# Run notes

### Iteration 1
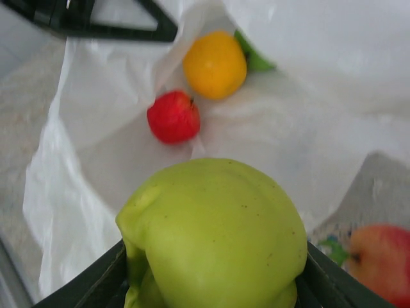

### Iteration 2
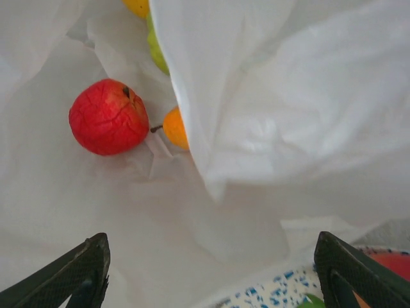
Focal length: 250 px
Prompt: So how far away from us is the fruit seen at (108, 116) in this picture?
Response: 191 millimetres.

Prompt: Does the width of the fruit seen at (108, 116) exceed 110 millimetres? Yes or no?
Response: No.

